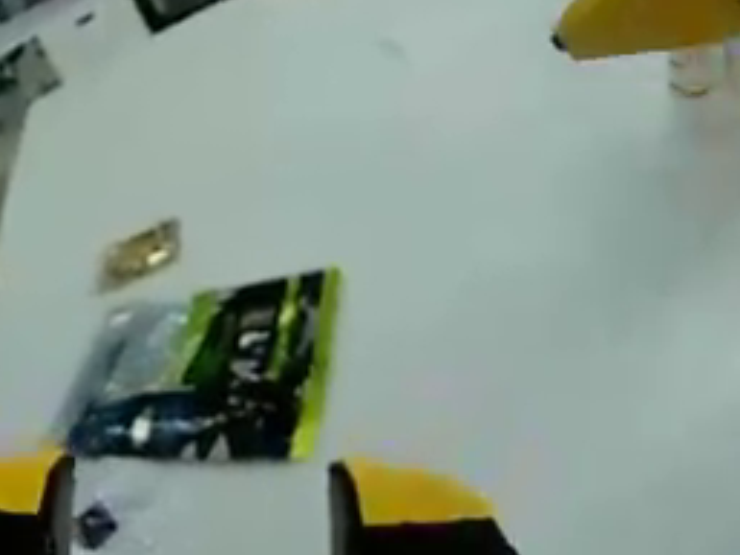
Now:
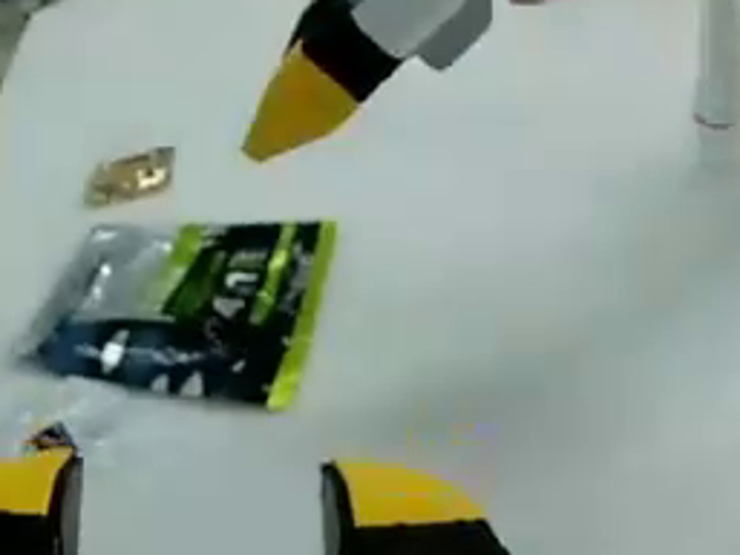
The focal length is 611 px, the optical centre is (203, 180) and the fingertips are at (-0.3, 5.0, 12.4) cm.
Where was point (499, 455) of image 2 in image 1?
[513, 485]
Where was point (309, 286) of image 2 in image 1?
[319, 335]
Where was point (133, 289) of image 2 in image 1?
[154, 363]
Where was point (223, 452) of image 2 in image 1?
[249, 508]
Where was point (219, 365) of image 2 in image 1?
[241, 425]
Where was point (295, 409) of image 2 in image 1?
[316, 457]
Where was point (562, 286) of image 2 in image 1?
[562, 294]
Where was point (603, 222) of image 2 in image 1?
[595, 224]
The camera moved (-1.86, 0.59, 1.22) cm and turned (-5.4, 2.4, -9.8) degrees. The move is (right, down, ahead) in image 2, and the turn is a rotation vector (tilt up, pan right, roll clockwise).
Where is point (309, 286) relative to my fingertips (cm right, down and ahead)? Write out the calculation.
Match in image 1: (319, 335)
Lens distortion: small
With the camera's turn undone = (319, 335) rotated by (5.4, -2.4, 9.8) degrees = (268, 289)
Shift in x = 268 - 309 = -41 px
Pixels from centre = 268 - 203 = 65 px
Depth = (focal length × move right - pixels from centre × move ahead) / shift = (611 × (-1.86) - 65 × 1.22) / (-41) = (-1136.46 - 79.3) / (-41) = -1215.76 / (-41) = 29.7 cm
Right of the camera ≈ 5.3 cm
Down from the camera ≈ 5.3 cm
Offset = (right, down, depth) - fingertips = (5.3, 5.3, 29.7) - (-0.3, 5.0, 12.4) = (5.6, 0.3, 17.3) cm
Between the fingers? no
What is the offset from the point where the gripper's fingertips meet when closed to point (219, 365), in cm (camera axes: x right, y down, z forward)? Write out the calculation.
Match in image 1: (241, 425)
Lens distortion: small
With the camera's turn undone = (241, 425) rotated by (5.4, -2.4, 9.8) degrees = (179, 361)
Shift in x = 179 - 219 = -40 px
Pixels from centre = 179 - 203 = -24 px
Depth = (focal length × move right - pixels from centre × move ahead) / shift = (611 × (-1.86) - (-24) × 1.22) / (-40) = (-1136.46 - (-29.28)) / (-40) = -1107.18 / (-40) = 27.7 cm
Right of the camera ≈ 0.7 cm
Down from the camera ≈ 8.7 cm
Offset = (right, down, depth) - fingertips = (0.7, 8.7, 27.7) - (-0.3, 5.0, 12.4) = (1.0, 3.7, 15.3) cm
Between the fingers? no
